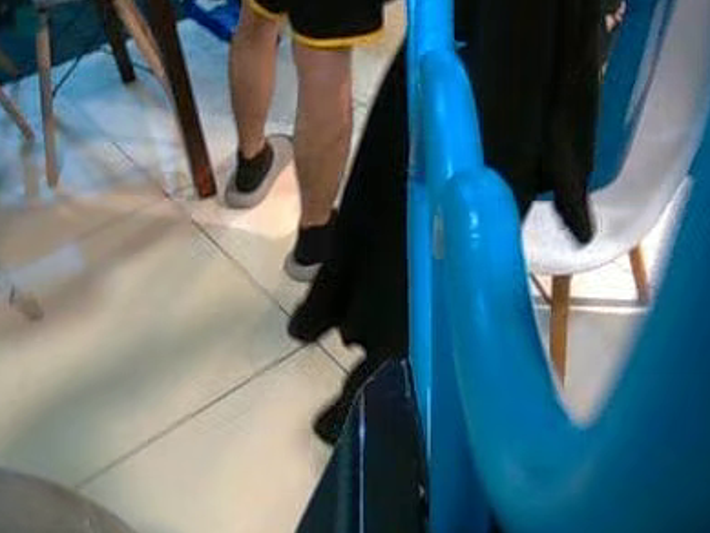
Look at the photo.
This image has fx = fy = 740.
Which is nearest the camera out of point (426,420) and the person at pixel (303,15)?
Point (426,420).
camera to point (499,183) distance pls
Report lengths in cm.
6.9 cm.
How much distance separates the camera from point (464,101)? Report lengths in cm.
8.5 cm.
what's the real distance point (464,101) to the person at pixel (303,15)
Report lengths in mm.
953 mm.
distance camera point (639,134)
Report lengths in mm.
888 mm.
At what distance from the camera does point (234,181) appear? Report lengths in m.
1.346 m.
